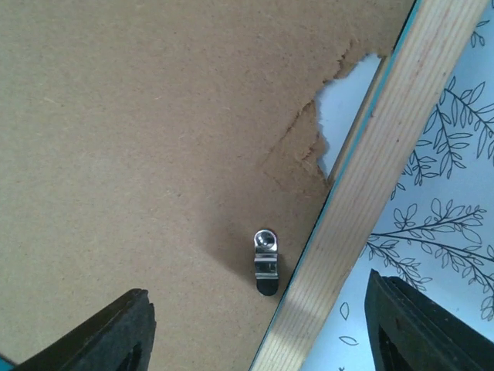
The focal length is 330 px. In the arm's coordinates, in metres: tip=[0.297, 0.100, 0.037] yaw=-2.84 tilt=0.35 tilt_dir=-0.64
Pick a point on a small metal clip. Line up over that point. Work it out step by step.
Small metal clip: at (265, 258)
Going straight down, the gripper lands at: (270, 276)
Gap right in the picture ~ -0.002 m
Gap up in the picture ~ 0.006 m
Picture right, in the arm's axes = (cos(yaw), sin(yaw)) = (cos(-2.84), sin(-2.84)) = (-0.955, -0.297)
Picture up, in the arm's axes = (-sin(yaw), cos(yaw)) = (0.297, -0.955)
Move = gap right * picture right + gap up * picture up = -0.002 * (-0.955, -0.297) + 0.006 * (0.297, -0.955) = (0.004, -0.005) m
New position = tip + move = (0.297, 0.100) + (0.004, -0.005) = (0.301, 0.095) m
Length of the move = sqrt(0.004**2 + (-0.005)**2) = 0.006 m
Already lined up (within 0.02 m)? 0.006 < 0.02, so yes
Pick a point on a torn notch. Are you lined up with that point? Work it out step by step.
Torn notch: at (345, 100)
Going straight down, the gripper lands at: (270, 276)
Gap right in the picture ~ 0.024 m
Gap up in the picture ~ 0.060 m
Picture right, in the arm's axes = (cos(yaw), sin(yaw)) = (cos(-2.84), sin(-2.84)) = (-0.955, -0.297)
Picture up, in the arm's axes = (-sin(yaw), cos(yaw)) = (0.297, -0.955)
Move = gap right * picture right + gap up * picture up = 0.024 * (-0.955, -0.297) + 0.060 * (0.297, -0.955) = (-0.005, -0.064) m
New position = tip + move = (0.297, 0.100) + (-0.005, -0.064) = (0.292, 0.036) m
Length of the move = sqrt((-0.005)**2 + (-0.064)**2) = 0.064 m
Lined up (within 0.02 m)? 0.064 >= 0.02, so no
